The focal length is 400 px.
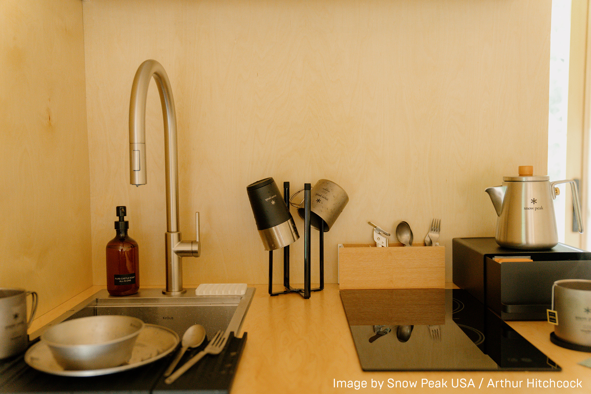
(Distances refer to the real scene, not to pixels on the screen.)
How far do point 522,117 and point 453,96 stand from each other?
22cm

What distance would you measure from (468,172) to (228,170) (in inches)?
28.8

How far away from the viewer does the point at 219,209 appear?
121 cm

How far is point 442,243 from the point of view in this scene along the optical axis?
1225 millimetres

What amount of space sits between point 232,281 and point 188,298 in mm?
180

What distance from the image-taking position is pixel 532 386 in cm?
63

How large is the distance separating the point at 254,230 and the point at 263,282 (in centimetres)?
17

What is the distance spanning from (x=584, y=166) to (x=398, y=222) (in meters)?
0.81

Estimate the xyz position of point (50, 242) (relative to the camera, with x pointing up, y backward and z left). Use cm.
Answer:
(-11, -100, 62)

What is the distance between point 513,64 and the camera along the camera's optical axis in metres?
1.19

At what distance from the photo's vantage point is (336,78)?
1.20m

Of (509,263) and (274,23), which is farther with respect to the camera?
(274,23)

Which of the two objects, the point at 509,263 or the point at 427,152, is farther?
the point at 427,152

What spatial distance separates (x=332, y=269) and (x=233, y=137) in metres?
0.50

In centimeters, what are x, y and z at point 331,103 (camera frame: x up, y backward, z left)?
(28, -120, -11)

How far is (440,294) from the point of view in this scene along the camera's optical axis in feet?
3.59

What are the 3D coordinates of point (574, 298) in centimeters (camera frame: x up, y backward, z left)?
(-19, -74, -52)

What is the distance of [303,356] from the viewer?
2.43 feet

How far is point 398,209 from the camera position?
1.22 meters

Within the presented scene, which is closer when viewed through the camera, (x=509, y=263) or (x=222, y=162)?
(x=509, y=263)

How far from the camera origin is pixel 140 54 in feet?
3.90
